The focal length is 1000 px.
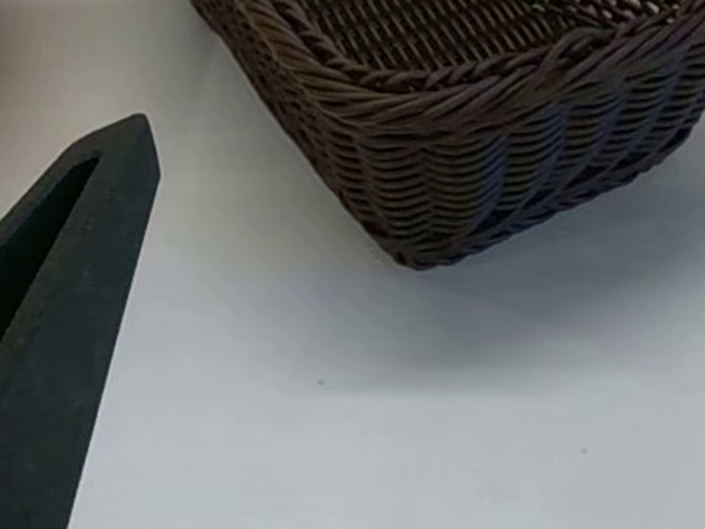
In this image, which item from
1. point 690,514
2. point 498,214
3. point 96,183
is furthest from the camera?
point 498,214

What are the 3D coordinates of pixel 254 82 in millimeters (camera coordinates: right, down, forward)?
(-41, -78, 428)

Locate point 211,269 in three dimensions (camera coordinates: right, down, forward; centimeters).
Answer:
(-5.0, 0.1, 37.1)

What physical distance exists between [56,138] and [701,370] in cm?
27.8

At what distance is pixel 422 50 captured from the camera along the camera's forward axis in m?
0.444

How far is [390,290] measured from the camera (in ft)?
1.174

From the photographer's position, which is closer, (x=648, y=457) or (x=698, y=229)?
(x=648, y=457)

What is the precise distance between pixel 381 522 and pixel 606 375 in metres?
0.088

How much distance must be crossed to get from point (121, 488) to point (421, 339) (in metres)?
0.105

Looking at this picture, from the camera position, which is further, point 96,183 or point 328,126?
point 328,126

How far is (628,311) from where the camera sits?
34.1 cm

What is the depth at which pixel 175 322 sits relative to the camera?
35.5cm

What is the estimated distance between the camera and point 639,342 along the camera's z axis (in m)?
0.331

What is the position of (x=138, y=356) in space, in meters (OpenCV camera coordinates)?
(-0.071, 0.030, 0.347)

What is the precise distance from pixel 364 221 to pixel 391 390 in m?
0.068

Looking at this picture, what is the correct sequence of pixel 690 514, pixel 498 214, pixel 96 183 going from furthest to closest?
1. pixel 498 214
2. pixel 690 514
3. pixel 96 183

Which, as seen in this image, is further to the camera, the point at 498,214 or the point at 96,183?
the point at 498,214

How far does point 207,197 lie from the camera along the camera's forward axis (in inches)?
15.75

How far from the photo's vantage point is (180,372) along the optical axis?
0.340 metres

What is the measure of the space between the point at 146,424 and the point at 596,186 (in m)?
0.180

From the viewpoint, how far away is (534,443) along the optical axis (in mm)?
309

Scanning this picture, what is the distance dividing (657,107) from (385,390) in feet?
0.449

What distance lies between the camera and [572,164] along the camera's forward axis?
0.346 m
